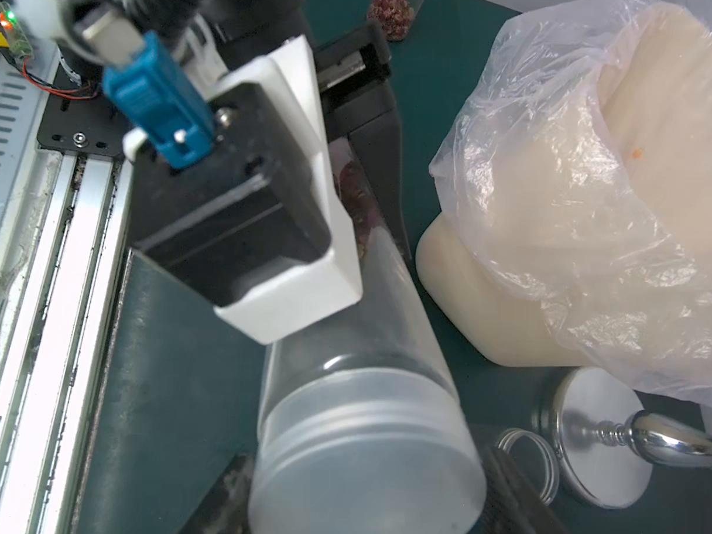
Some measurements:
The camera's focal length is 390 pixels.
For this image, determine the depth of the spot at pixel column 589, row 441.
Close to 17.7 inches.
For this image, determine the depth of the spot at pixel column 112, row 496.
Close to 12.6 inches.
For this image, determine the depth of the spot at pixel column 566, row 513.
Close to 17.4 inches.
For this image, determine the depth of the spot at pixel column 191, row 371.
Close to 14.3 inches.
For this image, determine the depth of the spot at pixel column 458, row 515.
Close to 3.5 inches.
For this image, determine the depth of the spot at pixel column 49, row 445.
Close to 12.5 inches.
